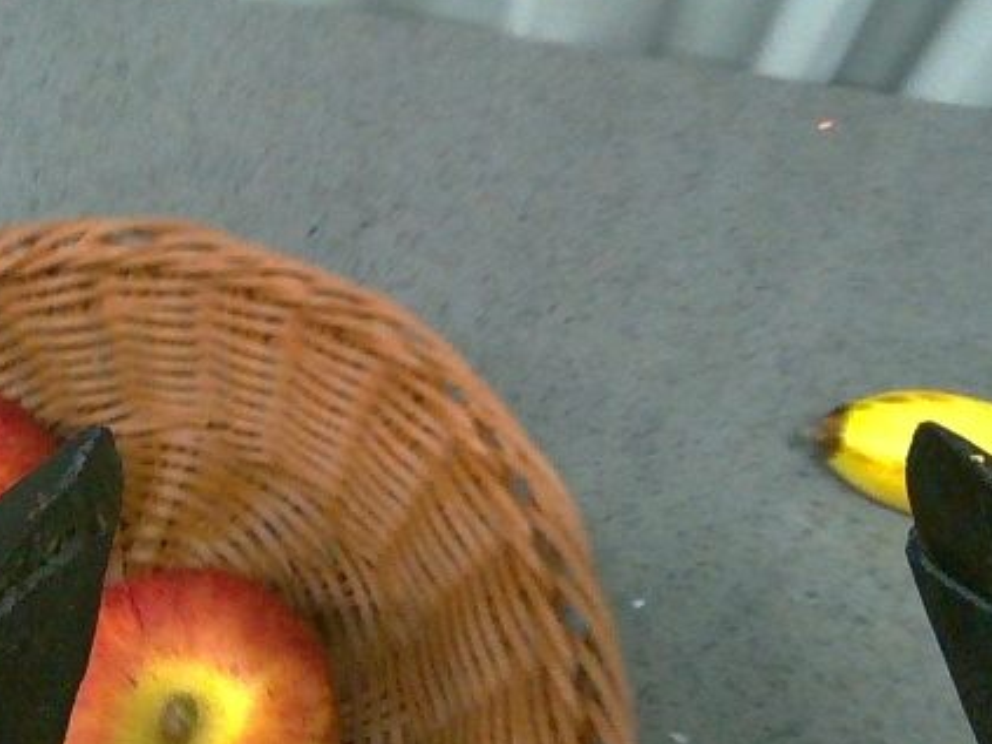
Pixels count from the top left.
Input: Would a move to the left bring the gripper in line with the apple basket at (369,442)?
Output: Yes
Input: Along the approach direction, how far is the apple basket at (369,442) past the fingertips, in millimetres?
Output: Approximately 110 mm
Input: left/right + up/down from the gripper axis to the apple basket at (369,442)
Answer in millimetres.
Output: 21 mm to the left / 99 mm down
